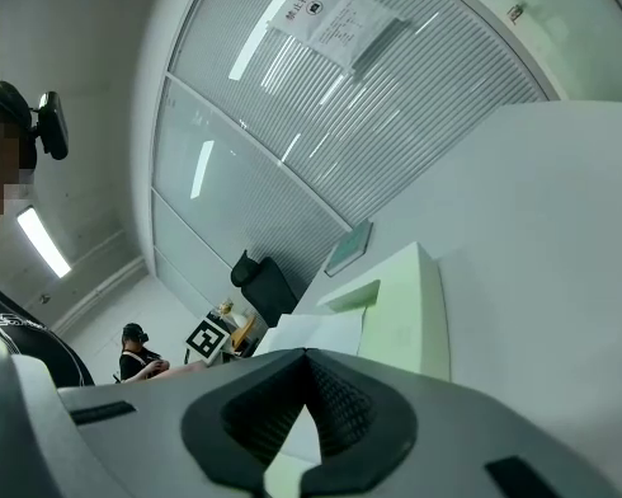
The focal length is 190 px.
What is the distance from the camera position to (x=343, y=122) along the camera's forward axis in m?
0.766

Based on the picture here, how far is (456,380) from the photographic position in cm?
12.7

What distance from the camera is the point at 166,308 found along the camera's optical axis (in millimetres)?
3103

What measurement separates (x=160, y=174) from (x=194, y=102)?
2.991ft

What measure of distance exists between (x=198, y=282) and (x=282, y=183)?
1.989 m

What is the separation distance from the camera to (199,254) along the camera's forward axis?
1.903m

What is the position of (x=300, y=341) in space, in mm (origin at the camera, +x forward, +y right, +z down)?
(389, -23, 199)

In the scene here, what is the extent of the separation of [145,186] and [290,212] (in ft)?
6.205

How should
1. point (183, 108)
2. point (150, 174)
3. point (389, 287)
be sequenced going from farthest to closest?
1. point (150, 174)
2. point (183, 108)
3. point (389, 287)

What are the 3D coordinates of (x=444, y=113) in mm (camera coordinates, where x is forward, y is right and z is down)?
(578, 522, -536)

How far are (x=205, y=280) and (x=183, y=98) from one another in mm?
1902

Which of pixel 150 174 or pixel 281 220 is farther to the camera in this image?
pixel 150 174

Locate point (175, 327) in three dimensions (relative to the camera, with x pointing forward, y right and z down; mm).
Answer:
(3022, -2557, 1455)

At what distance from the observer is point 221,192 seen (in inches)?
51.10

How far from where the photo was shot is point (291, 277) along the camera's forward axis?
1.451 m

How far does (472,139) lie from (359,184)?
0.509 m

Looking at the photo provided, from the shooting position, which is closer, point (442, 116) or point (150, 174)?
point (442, 116)

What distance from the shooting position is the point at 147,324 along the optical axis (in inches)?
109.04

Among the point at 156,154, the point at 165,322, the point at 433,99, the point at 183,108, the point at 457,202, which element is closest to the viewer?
the point at 457,202

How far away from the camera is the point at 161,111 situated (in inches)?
44.28

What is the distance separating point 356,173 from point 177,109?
54.23 inches

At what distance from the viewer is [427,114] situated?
2.007 feet

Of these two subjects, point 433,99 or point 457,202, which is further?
point 433,99
